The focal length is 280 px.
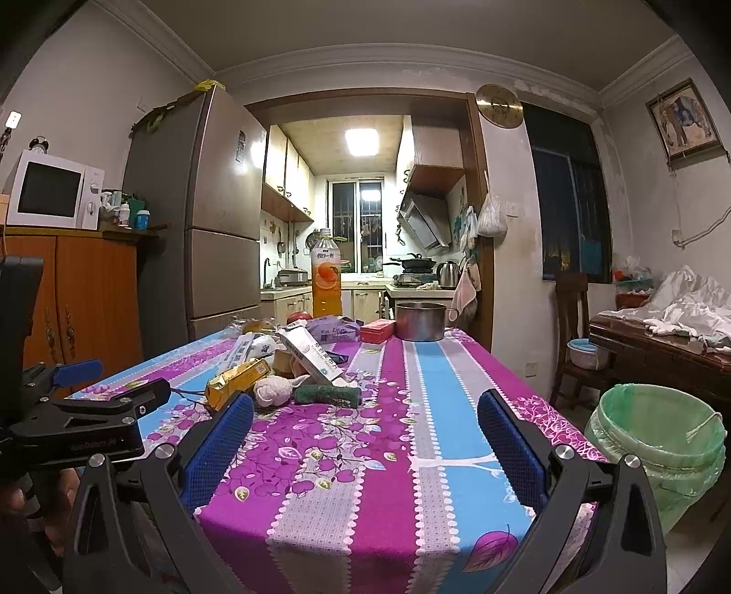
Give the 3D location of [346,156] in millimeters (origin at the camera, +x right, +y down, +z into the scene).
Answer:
(-220, -1798, 2891)

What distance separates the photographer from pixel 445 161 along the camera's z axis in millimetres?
1650

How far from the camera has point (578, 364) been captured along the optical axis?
3.905 feet

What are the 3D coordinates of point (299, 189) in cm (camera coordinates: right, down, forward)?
(-71.2, -133.9, 281.5)

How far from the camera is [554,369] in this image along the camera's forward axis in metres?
1.507

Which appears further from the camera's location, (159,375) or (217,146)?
(217,146)

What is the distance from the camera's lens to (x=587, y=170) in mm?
1439

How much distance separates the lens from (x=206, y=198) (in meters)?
0.885

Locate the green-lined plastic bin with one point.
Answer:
[658, 439]

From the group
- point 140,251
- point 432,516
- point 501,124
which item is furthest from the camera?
point 501,124

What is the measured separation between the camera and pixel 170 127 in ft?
2.568

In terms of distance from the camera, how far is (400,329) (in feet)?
2.064

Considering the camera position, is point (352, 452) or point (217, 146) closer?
point (352, 452)

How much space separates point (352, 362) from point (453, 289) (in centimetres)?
155.0

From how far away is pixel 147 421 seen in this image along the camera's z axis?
8.45 inches

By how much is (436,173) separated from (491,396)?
6.647 ft

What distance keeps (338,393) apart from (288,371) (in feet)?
0.270

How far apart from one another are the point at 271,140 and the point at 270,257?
140.0 cm
